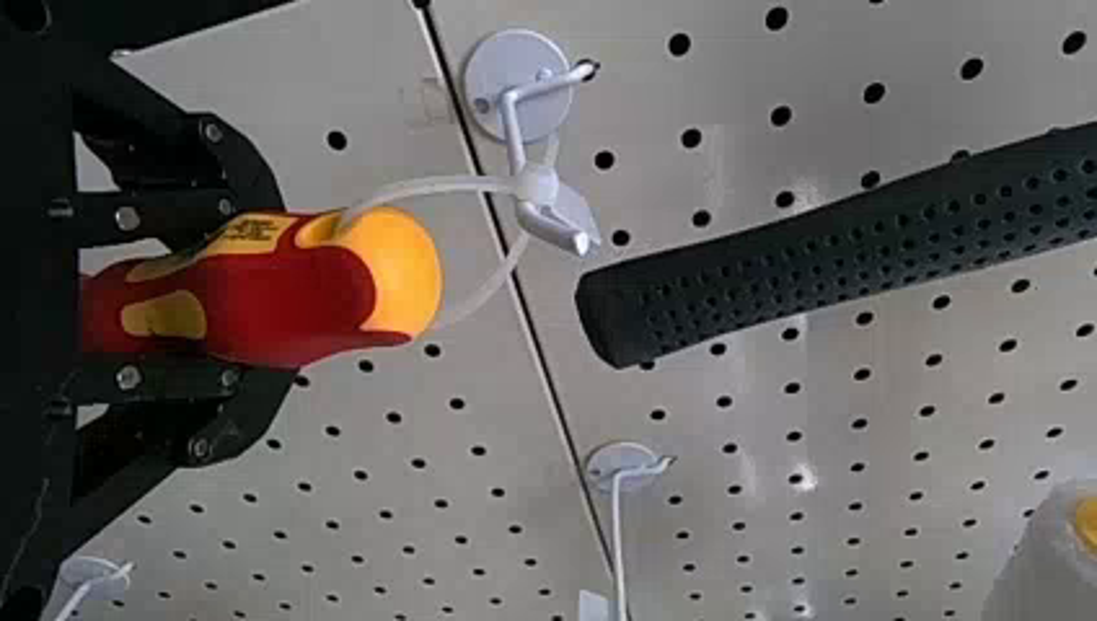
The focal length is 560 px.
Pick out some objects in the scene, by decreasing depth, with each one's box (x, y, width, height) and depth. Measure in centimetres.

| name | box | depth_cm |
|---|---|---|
| white object | [57, 556, 75, 65] | 29.7 |
| white object | [580, 442, 95, 179] | 26.1 |
| white object | [463, 31, 137, 225] | 17.0 |
| white object | [983, 481, 114, 140] | 16.1 |
| black perforated handle | [577, 124, 520, 243] | 10.6 |

